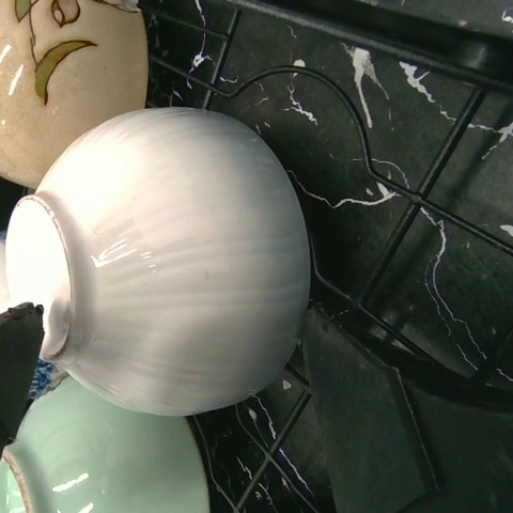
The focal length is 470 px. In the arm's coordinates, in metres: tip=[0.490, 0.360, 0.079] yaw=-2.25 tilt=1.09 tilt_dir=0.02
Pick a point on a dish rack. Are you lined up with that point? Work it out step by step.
Dish rack: at (457, 277)
Going straight down, the gripper lands at: (168, 316)
Gap right in the image ≈ 0.062 m
Gap up in the image ≈ 0.013 m
Image right, in the arm's axes = (cos(yaw), sin(yaw)) = (cos(-2.25), sin(-2.25)) = (-0.628, -0.778)
Image up, in the arm's axes = (-sin(yaw), cos(yaw)) = (0.778, -0.628)
Move = gap right × image right + gap up × image up = 0.062 × (-0.628, -0.778) + 0.013 × (0.778, -0.628) = (-0.029, -0.056) m
Goal = tip + move = (0.490, 0.360) + (-0.029, -0.056) = (0.461, 0.304) m
Length of the move = √((-0.029)² + (-0.056)²) = 0.063 m
Lined up (within 0.02 m)? 0.063 ≥ 0.02, so no
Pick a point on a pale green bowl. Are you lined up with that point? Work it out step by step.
Pale green bowl: at (99, 459)
Going straight down, the gripper lands at: (168, 316)
Gap right in the image ≈ -0.041 m
Gap up in the image ≈ -0.067 m
Image right, in the arm's axes = (cos(yaw), sin(yaw)) = (cos(-2.25), sin(-2.25)) = (-0.628, -0.778)
Image up, in the arm's axes = (-sin(yaw), cos(yaw)) = (0.778, -0.628)
Move = gap right × image right + gap up × image up = -0.041 × (-0.628, -0.778) + (-0.067) × (0.778, -0.628) = (-0.026, 0.074) m
Goal = tip + move = (0.490, 0.360) + (-0.026, 0.074) = (0.464, 0.434) m
Length of the move = √((-0.026)² + 0.074²) = 0.078 m
Lined up (within 0.02 m)? 0.078 ≥ 0.02, so no
